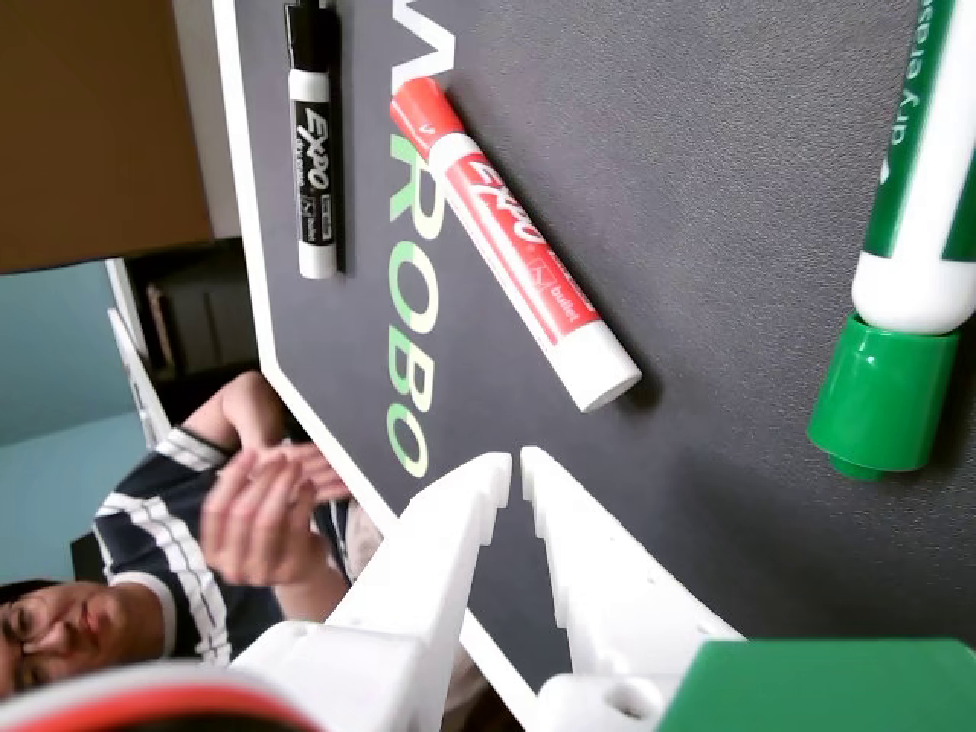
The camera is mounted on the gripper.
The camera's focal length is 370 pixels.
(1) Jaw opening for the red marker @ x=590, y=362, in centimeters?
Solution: 1.9 cm
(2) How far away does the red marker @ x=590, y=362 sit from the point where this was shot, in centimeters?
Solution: 11.2 cm
